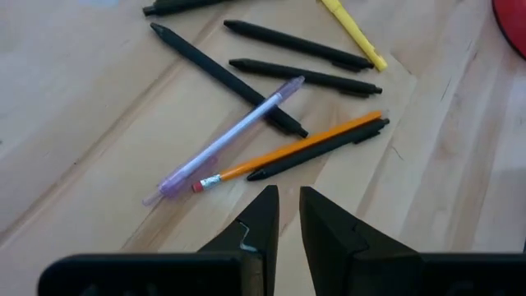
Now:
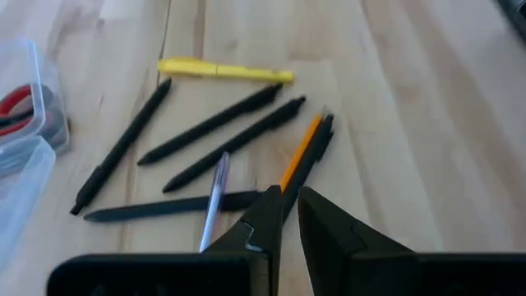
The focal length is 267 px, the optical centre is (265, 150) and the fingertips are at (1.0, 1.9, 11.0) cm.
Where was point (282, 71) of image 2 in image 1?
[380, 57]
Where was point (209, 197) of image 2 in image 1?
[265, 99]
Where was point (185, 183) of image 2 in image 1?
[251, 71]
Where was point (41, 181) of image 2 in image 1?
out of view
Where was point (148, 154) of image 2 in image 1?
[238, 22]
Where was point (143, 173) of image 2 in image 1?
[222, 34]
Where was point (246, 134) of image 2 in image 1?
[321, 78]
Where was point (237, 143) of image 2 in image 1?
[311, 79]
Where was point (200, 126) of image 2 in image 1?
[295, 39]
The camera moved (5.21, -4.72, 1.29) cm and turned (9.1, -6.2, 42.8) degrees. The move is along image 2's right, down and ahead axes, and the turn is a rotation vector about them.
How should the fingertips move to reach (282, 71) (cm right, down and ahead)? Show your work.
Match in image 1: (380, 57)
Lens distortion: small
Without the rotation = (380, 57) rotated by (-9.1, 6.2, -42.8) degrees = (326, 35)
Parallax in x = 326 - 282 = 44 px
Pixels from centre = 326 - 265 = 61 px
Depth = (focal length * move right - pixels from centre * move ahead) / parallax = (267 * 5.21 - 61 * 1.29) / 44 = (1391.07 - 78.69) / 44 = 1312.38 / 44 = 29.8 cm
Right of the camera = (x - centre x) * depth / focal length = (282 - 265) * 29.8 / 267 = 1.9 cm
Down from the camera = (y - centre y) * depth / focal length = (71 - 150) * 29.8 / 267 = -8.8 cm
From the fingertips = (right, down, depth) - fingertips = (1.9, -8.8, 29.8) - (1.0, 1.9, 11.0) = (0.9, -10.7, 18.8) cm
Between the fingers? no
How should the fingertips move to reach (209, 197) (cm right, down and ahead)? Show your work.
Match in image 1: (265, 99)
Lens distortion: small
Without the rotation = (265, 99) rotated by (-9.1, 6.2, -42.8) degrees = (272, 141)
Parallax in x = 272 - 209 = 63 px
Pixels from centre = 272 - 265 = 7 px
Depth = (focal length * move right - pixels from centre * move ahead) / parallax = (267 * 5.21 - 7 * 1.29) / 63 = (1391.07 - 9.03) / 63 = 1382.04 / 63 = 21.9 cm
Right of the camera = (x - centre x) * depth / focal length = (209 - 265) * 21.9 / 267 = -4.6 cm
Down from the camera = (y - centre y) * depth / focal length = (197 - 150) * 21.9 / 267 = 3.9 cm
From the fingertips = (right, down, depth) - fingertips = (-4.6, 3.9, 21.9) - (1.0, 1.9, 11.0) = (-5.6, 2.0, 10.9) cm
Between the fingers? no
